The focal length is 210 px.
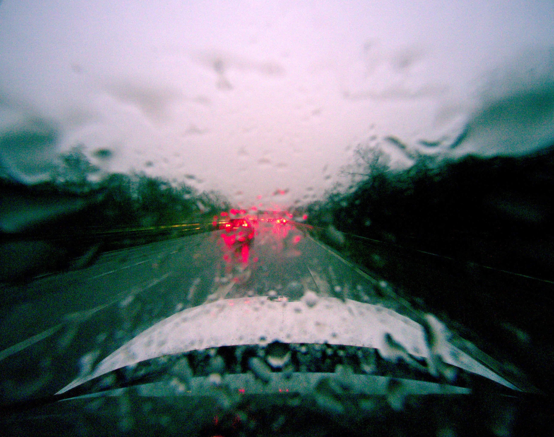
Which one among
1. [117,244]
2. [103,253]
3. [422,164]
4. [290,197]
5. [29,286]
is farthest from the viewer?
[290,197]

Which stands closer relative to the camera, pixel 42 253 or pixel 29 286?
pixel 29 286

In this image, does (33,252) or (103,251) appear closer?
(33,252)

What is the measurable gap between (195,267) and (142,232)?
11.5 m

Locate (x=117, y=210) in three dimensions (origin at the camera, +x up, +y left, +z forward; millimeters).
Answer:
(1263, 32509, 41112)

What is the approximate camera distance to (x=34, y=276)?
574cm

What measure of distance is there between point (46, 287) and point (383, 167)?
848 inches

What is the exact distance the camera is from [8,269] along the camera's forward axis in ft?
22.5

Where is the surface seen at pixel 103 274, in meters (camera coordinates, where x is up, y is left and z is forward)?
(-1.61, 5.06, 5.91)

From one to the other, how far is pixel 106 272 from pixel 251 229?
9.34 m

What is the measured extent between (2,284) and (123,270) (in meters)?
2.38

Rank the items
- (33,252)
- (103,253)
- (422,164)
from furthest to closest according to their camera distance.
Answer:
(422,164) → (103,253) → (33,252)

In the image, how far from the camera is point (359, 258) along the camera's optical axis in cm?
754

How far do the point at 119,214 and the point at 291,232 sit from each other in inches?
1666

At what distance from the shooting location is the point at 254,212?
6441 centimetres

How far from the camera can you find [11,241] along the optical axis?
8133 mm

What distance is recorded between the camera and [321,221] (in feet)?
166

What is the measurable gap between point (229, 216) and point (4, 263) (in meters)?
9.63

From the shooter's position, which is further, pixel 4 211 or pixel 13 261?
pixel 4 211

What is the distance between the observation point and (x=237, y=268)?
6422 millimetres

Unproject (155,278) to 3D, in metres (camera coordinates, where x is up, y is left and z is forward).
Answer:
(-1.57, 3.24, 5.37)

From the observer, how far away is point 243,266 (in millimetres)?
6558

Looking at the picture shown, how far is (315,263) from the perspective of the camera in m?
6.69
